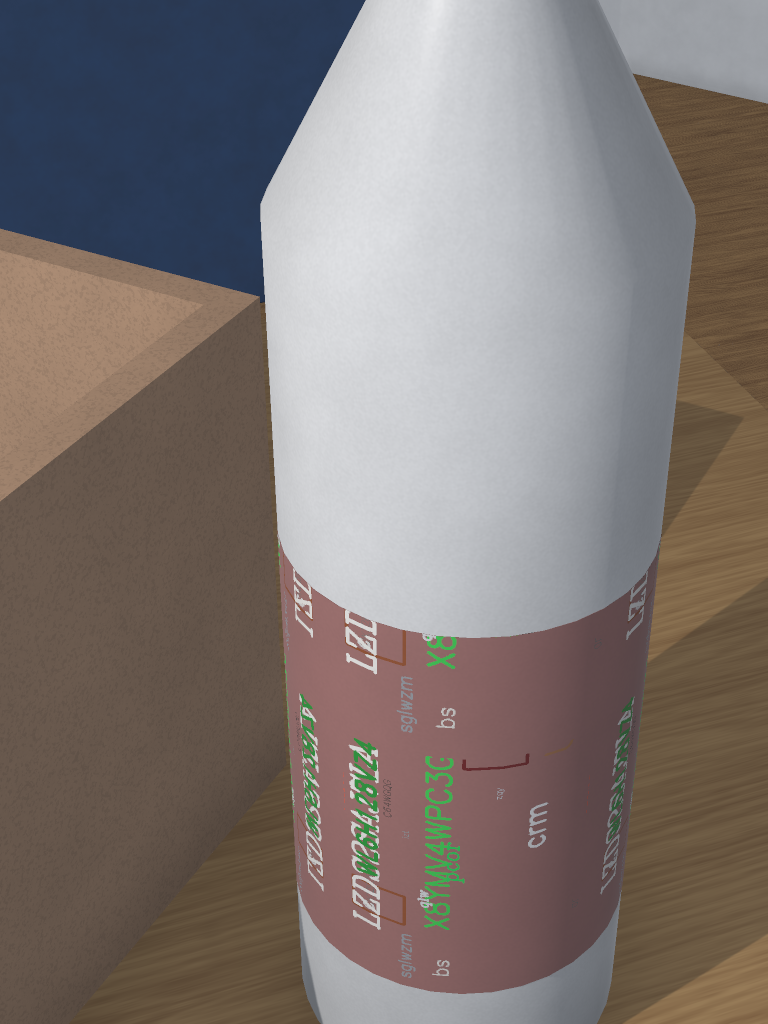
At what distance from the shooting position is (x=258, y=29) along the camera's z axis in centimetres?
242.3

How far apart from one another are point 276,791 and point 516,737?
0.179 metres

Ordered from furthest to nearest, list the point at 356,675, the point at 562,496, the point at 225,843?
the point at 225,843 > the point at 356,675 > the point at 562,496

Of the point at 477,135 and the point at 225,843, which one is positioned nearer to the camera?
the point at 477,135

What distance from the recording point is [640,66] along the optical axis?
136.85 inches

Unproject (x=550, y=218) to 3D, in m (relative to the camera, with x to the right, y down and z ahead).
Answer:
(0.030, -0.053, 0.300)

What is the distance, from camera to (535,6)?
0.295 metres

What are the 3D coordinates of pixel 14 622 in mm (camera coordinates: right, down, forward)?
(-84, 25, 379)

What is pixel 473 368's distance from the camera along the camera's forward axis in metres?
0.308

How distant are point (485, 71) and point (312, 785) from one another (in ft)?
0.595

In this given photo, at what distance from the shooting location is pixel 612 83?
307 mm

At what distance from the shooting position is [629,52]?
3475 millimetres

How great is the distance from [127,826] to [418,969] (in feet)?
0.308

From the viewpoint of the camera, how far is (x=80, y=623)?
1.324 feet

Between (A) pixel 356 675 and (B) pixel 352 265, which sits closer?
(B) pixel 352 265

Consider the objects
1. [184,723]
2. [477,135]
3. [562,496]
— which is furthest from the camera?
[184,723]

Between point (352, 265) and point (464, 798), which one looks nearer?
point (352, 265)

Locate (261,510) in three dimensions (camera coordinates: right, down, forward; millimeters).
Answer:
(-35, 0, 471)

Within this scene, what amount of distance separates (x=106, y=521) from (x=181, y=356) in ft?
0.149

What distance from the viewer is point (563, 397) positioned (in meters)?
0.315

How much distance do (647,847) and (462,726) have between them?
168mm

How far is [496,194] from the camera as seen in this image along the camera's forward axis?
0.978 feet
